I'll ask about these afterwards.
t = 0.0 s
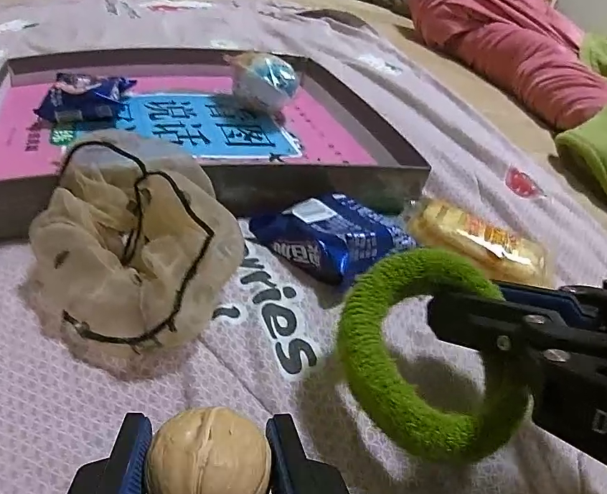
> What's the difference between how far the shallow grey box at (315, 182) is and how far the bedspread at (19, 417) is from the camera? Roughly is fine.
6 inches.
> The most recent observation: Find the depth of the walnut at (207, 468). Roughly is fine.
3 inches.
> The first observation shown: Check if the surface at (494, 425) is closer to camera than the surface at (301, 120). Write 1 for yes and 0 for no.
1
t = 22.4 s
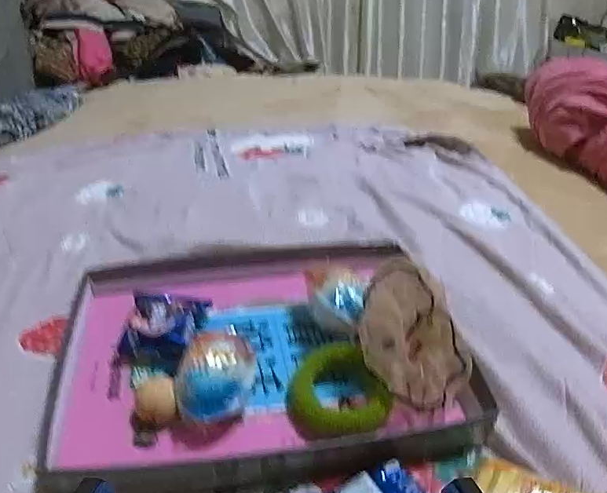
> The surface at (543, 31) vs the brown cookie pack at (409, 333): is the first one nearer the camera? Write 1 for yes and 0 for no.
0
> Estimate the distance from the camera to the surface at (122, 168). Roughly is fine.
28 inches.
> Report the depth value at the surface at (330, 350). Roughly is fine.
14 inches.
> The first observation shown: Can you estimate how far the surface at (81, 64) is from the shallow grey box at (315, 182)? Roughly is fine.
10 inches.
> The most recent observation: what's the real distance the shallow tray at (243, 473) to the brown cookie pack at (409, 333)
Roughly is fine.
6 inches.
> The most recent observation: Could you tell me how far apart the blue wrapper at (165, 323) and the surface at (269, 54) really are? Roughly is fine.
93 inches.
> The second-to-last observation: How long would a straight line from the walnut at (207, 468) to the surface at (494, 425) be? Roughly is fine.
3 inches.
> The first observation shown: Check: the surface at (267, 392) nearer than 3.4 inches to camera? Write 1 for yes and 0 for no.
0
